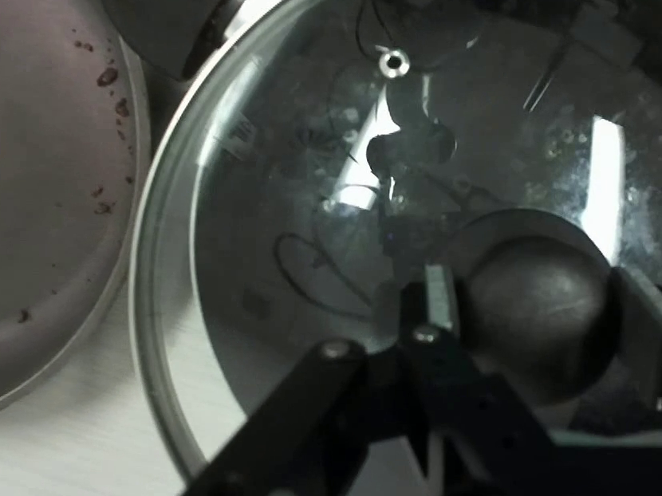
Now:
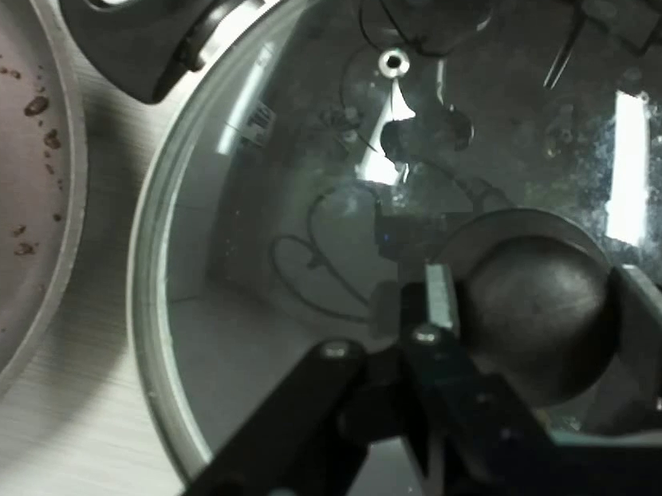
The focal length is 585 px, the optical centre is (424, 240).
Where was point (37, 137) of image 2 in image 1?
[110, 106]
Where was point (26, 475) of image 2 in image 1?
[112, 406]
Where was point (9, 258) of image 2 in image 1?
[91, 216]
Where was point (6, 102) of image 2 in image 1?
[82, 73]
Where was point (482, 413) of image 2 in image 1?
on the gripper
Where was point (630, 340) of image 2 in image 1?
on the gripper
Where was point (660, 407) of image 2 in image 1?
on the gripper
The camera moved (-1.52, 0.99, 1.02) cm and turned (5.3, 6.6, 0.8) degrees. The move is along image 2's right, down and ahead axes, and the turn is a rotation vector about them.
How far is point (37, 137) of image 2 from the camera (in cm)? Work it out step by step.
Same point in image 1: (110, 106)
Lens distortion: small
Corrected for the turn = (110, 106) rotated by (-5.3, -6.6, -0.8) degrees = (22, 159)
Disparity in y = 159 − 137 = 22 px
Pixels from centre = 159 − 240 = -81 px
Depth = (focal length × move down − pixels from centre × move ahead) / disparity = (585 × 0.99 − (-81) × 1.02) / 22 = (579.15 − (-82.62)) / 22 = 661.77 / 22 = 30.1 cm
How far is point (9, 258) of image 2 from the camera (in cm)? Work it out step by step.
Same point in image 1: (91, 216)
Lens distortion: small
Corrected for the turn = (91, 216) rotated by (-5.3, -6.6, -0.8) degrees = (-5, 276)
Disparity in y = 276 − 258 = 18 px
Pixels from centre = 276 − 240 = 36 px
Depth = (focal length × move down − pixels from centre × move ahead) / disparity = (585 × 0.99 − 36 × 1.02) / 18 = (579.15 − 36.72) / 18 = 542.43 / 18 = 30.1 cm
